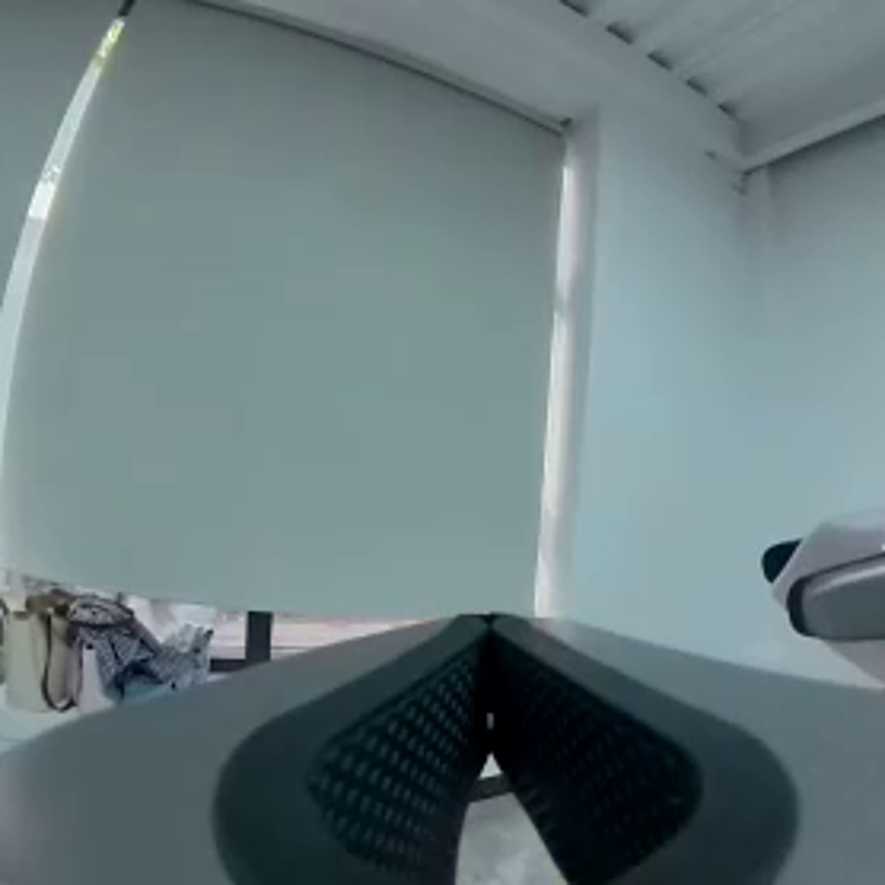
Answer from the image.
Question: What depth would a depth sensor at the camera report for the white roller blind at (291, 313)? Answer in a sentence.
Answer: Its depth is about 140.0 centimeters.

